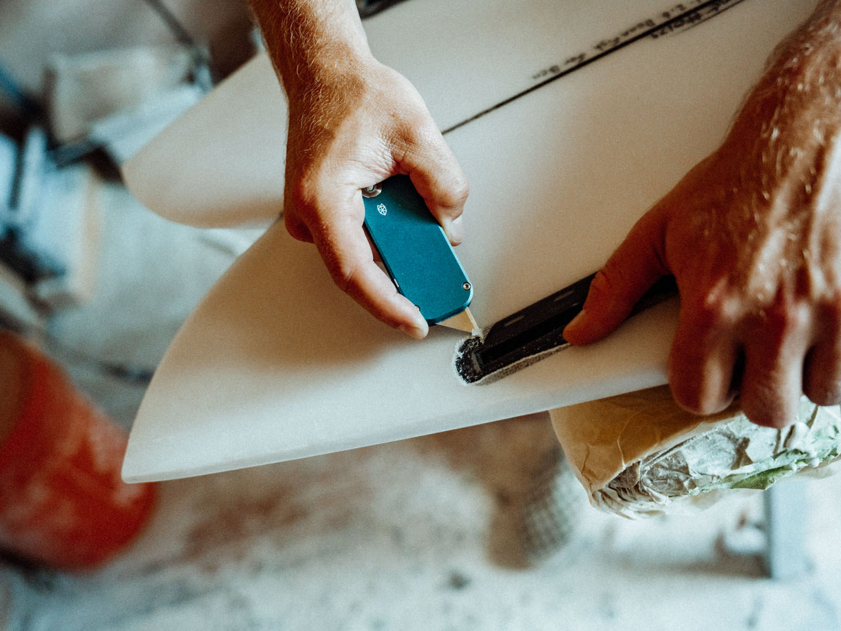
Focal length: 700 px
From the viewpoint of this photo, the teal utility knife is 38.1 cm away.
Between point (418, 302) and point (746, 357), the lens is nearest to point (746, 357).
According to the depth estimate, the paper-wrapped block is 38.0 cm from the camera.
